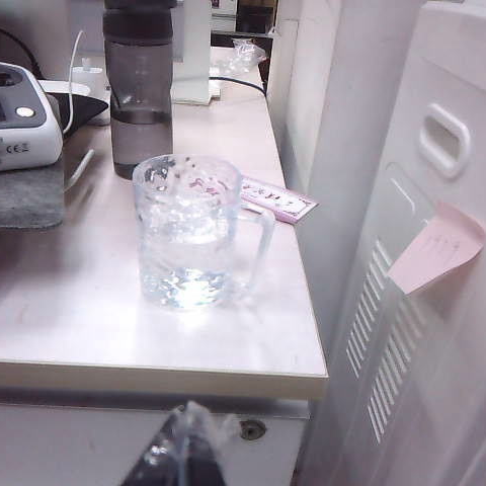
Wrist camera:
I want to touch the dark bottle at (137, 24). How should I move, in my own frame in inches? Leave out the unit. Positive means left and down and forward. 3.2, -1.9, 16.9
